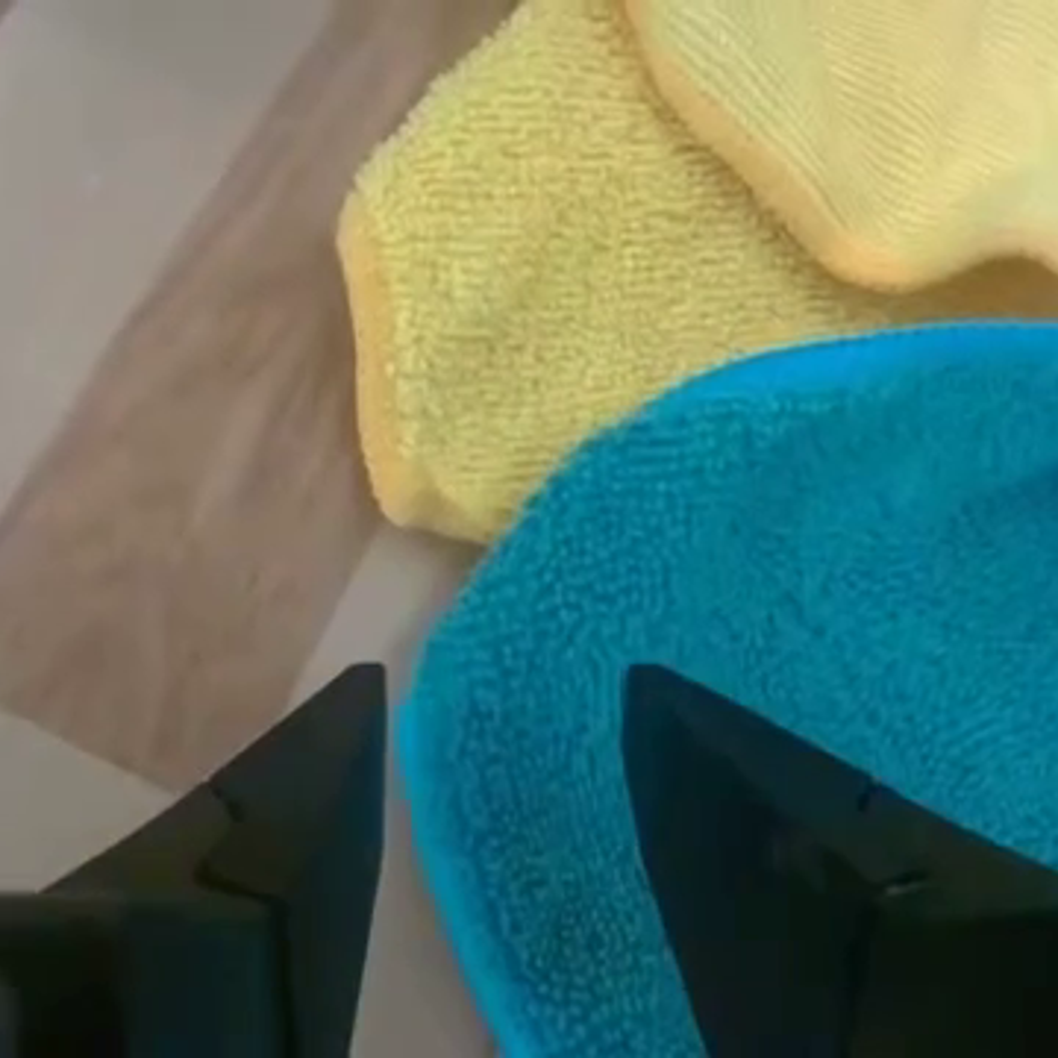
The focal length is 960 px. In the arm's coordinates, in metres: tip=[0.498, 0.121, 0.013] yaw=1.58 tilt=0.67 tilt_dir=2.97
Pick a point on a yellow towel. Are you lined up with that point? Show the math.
Yellow towel: pixel (571, 260)
Spot straight below the gripper: (485, 711)
Gap right in the image ≈ 0.015 m
Gap up in the image ≈ 0.067 m
Image right, in the arm's axes = (cos(yaw), sin(yaw)) = (cos(1.58), sin(1.58)) = (-0.009, 1.000)
Image up, in the arm's axes = (-sin(yaw), cos(yaw)) = (-1.000, -0.009)
Move = gap right × image right + gap up × image up = 0.015 × (-0.009, 1.000) + 0.067 × (-1.000, -0.009) = (-0.067, 0.014) m
Target = tip + move = (0.498, 0.121) + (-0.067, 0.014) = (0.431, 0.135) m
Distance to move = √((-0.067)² + 0.014²) = 0.068 m
Lined up (within 0.02 m)? 0.068 ≥ 0.02, so no
